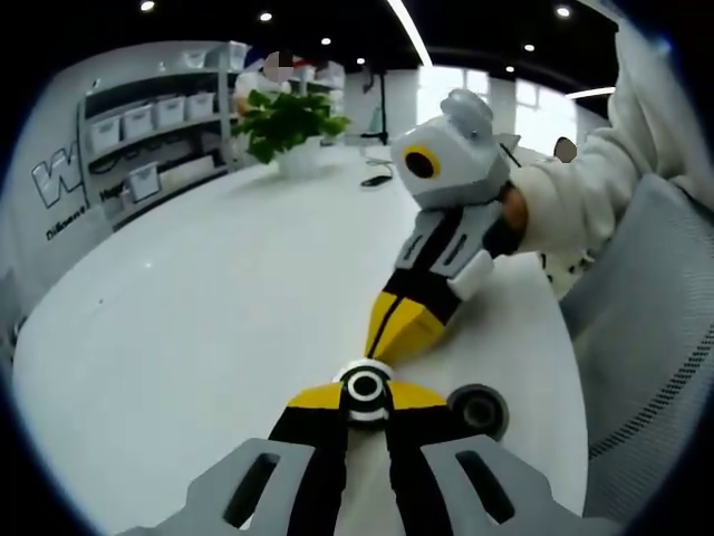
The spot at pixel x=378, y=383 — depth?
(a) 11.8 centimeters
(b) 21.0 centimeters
(a)

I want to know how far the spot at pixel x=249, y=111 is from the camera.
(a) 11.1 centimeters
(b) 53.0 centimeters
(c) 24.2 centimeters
(b)

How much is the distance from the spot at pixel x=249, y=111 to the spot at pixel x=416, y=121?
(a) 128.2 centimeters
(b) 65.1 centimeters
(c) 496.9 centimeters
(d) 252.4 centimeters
(c)

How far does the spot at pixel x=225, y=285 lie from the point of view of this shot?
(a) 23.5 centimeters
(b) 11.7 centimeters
(a)

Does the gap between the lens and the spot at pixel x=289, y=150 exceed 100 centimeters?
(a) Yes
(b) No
(b)

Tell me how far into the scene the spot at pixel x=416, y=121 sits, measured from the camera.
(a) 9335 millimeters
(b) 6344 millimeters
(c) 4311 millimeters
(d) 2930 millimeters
(c)

